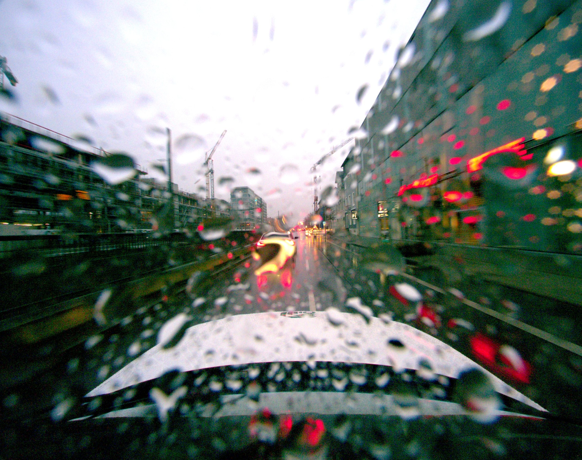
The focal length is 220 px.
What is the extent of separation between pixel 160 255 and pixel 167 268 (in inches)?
20.0

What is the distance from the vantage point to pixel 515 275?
246 inches

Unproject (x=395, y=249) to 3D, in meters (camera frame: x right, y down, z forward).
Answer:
(6.05, 1.24, 13.15)

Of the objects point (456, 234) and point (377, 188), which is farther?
point (377, 188)

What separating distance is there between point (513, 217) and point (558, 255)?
7.69ft

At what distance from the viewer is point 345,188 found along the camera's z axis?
47206mm

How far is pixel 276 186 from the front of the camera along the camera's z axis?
38.9 metres

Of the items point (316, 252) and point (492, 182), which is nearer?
point (492, 182)

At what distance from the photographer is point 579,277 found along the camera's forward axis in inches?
221

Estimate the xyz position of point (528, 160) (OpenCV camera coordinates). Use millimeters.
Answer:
(10168, -2933, 9467)

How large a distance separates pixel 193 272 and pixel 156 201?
250 ft

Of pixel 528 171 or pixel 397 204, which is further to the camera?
pixel 397 204

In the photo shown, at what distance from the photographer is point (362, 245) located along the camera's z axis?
760 inches

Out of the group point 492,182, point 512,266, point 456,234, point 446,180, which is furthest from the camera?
point 446,180

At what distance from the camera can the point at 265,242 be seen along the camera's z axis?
32.2 feet

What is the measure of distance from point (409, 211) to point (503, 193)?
930 cm

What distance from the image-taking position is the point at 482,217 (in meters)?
12.0

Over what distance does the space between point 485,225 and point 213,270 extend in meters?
13.9

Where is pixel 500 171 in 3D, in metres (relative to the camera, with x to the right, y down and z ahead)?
(10.28, -2.80, 10.88)

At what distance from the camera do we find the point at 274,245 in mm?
9774

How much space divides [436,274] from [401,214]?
16.7 metres

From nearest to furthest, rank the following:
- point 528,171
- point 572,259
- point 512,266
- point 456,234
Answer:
1. point 512,266
2. point 572,259
3. point 528,171
4. point 456,234

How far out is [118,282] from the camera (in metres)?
4.13
